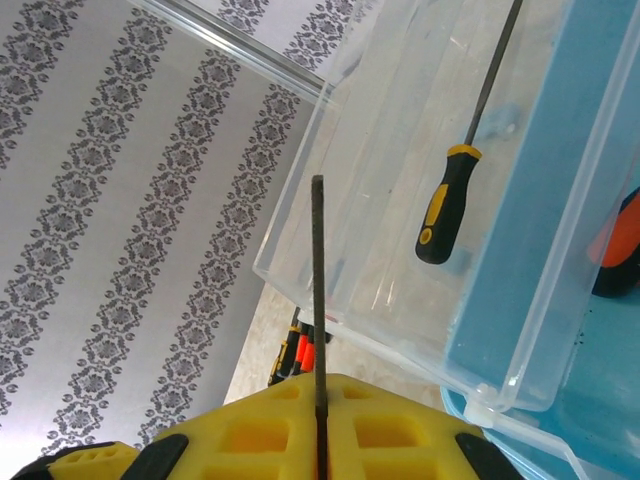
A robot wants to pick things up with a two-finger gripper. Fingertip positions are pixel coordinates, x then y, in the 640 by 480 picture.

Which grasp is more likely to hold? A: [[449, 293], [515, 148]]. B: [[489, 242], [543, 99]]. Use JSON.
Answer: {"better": "A", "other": "finger_hits_object"}

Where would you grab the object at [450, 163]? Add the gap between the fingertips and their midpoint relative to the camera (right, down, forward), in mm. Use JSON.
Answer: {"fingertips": [[456, 291], [506, 153]], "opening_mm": 77, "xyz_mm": [84, -12, 204]}

